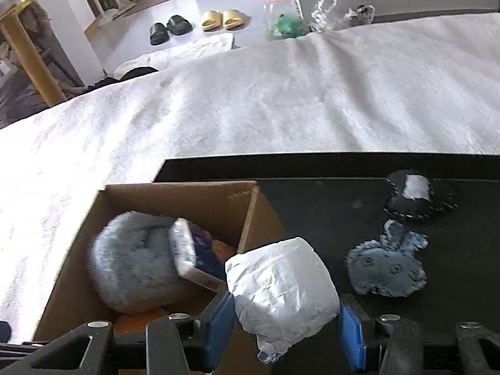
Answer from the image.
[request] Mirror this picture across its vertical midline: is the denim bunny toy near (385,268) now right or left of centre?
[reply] Left.
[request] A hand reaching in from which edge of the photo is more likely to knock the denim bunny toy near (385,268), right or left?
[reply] Right.
